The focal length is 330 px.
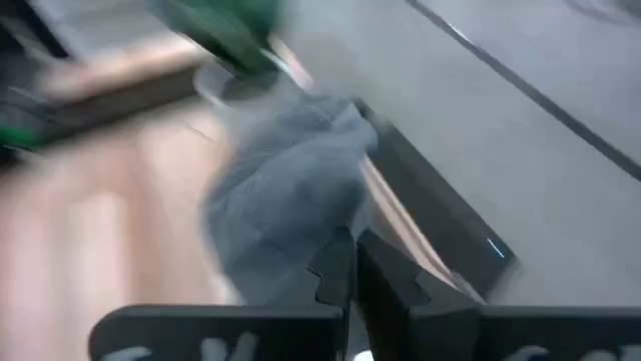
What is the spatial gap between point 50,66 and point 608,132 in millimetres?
1974

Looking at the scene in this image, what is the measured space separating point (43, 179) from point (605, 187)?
1.737m

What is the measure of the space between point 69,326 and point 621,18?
2.856m

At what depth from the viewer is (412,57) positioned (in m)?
1.877

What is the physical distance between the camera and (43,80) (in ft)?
1.497

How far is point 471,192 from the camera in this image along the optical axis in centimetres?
132.3

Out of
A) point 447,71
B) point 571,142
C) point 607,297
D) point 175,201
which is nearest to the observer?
point 175,201

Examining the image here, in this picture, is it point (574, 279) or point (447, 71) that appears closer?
point (574, 279)

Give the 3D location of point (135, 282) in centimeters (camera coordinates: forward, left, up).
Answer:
(30.6, 17.5, -9.3)

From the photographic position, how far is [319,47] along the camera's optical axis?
1.998 meters

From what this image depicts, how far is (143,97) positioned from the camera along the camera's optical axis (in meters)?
0.438

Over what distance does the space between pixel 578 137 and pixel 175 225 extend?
174.1 cm

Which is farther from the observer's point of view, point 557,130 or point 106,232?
point 557,130

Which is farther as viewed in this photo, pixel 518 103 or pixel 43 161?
pixel 518 103

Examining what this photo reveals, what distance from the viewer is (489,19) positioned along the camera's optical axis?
6.763 feet

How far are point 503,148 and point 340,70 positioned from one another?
950mm

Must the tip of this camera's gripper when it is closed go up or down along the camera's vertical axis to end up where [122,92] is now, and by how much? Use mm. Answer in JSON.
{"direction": "up", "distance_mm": 143}

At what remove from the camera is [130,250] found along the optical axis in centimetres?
32.5

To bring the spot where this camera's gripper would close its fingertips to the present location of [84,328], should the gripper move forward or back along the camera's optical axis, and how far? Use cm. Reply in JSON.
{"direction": "forward", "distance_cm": 17.4}

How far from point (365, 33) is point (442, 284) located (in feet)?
7.298

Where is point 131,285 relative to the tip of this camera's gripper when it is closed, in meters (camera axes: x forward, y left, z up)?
(0.195, 0.189, -0.077)

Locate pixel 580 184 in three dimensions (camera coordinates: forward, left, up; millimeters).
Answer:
(1315, -1053, -2)

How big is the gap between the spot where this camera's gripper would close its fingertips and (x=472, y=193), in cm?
135.1

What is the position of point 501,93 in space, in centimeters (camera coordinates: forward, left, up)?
(165.3, -91.6, 45.7)

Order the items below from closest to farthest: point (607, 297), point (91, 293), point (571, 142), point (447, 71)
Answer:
point (91, 293), point (607, 297), point (571, 142), point (447, 71)

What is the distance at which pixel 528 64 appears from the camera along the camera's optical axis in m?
1.781

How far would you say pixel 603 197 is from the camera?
50.20 inches
